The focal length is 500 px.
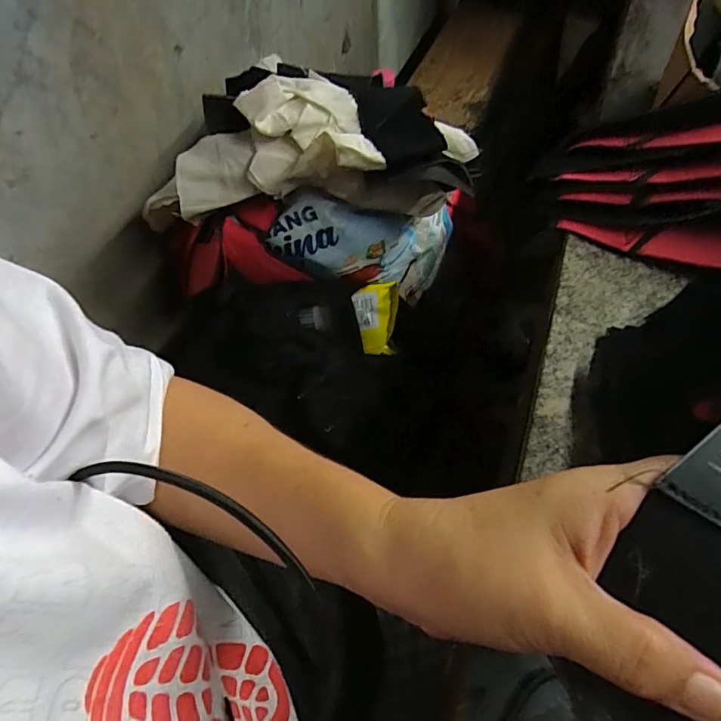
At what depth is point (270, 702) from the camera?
0.290m

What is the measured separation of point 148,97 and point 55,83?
0.132 metres

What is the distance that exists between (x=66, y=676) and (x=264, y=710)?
14.3 centimetres

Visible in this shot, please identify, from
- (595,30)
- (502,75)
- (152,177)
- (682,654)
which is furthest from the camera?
(595,30)

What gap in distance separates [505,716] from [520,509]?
0.145 m

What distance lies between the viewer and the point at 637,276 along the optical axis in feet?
1.224

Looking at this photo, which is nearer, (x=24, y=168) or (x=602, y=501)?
(x=602, y=501)

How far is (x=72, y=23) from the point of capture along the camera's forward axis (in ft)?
1.563

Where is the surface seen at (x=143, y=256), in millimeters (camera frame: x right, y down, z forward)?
(-284, -136, 653)

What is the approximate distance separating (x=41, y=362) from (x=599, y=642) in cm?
23.0

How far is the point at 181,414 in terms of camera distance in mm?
287

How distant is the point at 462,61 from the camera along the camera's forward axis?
3.321 feet

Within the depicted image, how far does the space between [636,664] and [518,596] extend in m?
0.035

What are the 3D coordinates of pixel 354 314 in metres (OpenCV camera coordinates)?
(-0.006, -0.051, 0.554)

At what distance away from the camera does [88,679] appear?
191mm

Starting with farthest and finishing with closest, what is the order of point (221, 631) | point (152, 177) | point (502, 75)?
1. point (502, 75)
2. point (152, 177)
3. point (221, 631)

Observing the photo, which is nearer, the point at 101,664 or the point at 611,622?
the point at 611,622

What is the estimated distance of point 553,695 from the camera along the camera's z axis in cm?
25.1

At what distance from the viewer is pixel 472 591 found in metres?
0.165

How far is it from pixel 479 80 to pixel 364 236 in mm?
687

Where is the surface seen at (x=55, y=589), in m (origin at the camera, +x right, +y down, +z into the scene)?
(-0.107, 0.081, 0.175)

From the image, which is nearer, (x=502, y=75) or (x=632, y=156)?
(x=632, y=156)

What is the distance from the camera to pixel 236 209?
52.6cm
